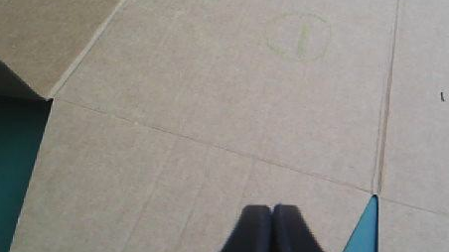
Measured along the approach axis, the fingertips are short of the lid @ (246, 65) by 20.0 cm.
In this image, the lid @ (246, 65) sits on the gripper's left.
